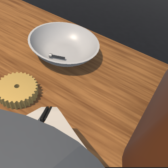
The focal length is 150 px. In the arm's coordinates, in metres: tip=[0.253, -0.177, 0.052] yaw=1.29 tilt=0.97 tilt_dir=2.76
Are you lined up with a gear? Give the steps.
Gear: at (17, 90)
Spot straight below the gripper: (49, 133)
Error right in the picture: about -0.042 m
Error up in the picture: about 0.043 m
Picture right, in the arm's axes = (cos(yaw), sin(yaw)) = (cos(1.29), sin(1.29)) = (0.277, 0.961)
Picture up, in the arm's axes = (-sin(yaw), cos(yaw)) = (-0.961, 0.277)
Move = error right * picture right + error up * picture up = -0.042 * (0.277, 0.961) + 0.043 * (-0.961, 0.277) = (-0.053, -0.028) m
Goal = tip + move = (0.253, -0.177) + (-0.053, -0.028) = (0.200, -0.205) m
Length of the move = sqrt((-0.053)^2 + (-0.028)^2) = 0.060 m
Lined up (within 0.02 m)? 0.060 >= 0.02, so no
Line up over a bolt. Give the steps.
Bolt: at (55, 56)
Spot straight below the gripper: (49, 133)
Error right in the picture: about -0.005 m (measured in the arm's xy plane; from this camera angle, the point appears right of the landing spot)
Error up in the picture: about 0.117 m
Picture right, in the arm's axes = (cos(yaw), sin(yaw)) = (cos(1.29), sin(1.29)) = (0.277, 0.961)
Picture up, in the arm's axes = (-sin(yaw), cos(yaw)) = (-0.961, 0.277)
Move = error right * picture right + error up * picture up = -0.005 * (0.277, 0.961) + 0.117 * (-0.961, 0.277) = (-0.114, 0.028) m
Goal = tip + move = (0.253, -0.177) + (-0.114, 0.028) = (0.139, -0.149) m
Length of the move = sqrt((-0.114)^2 + 0.028^2) = 0.117 m
Lined up to begin with (within 0.02 m)? 0.117 >= 0.02, so no
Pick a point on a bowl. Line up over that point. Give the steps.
Bowl: at (63, 43)
Spot straight below the gripper: (49, 133)
Error right in the picture: about 0.005 m
Error up in the picture: about 0.159 m
Picture right, in the arm's axes = (cos(yaw), sin(yaw)) = (cos(1.29), sin(1.29)) = (0.277, 0.961)
Picture up, in the arm's axes = (-sin(yaw), cos(yaw)) = (-0.961, 0.277)
Move = error right * picture right + error up * picture up = 0.005 * (0.277, 0.961) + 0.159 * (-0.961, 0.277) = (-0.151, 0.049) m
Goal = tip + move = (0.253, -0.177) + (-0.151, 0.049) = (0.102, -0.128) m
Length of the move = sqrt((-0.151)^2 + 0.049^2) = 0.159 m
Lined up to begin with (within 0.02 m)? 0.159 >= 0.02, so no
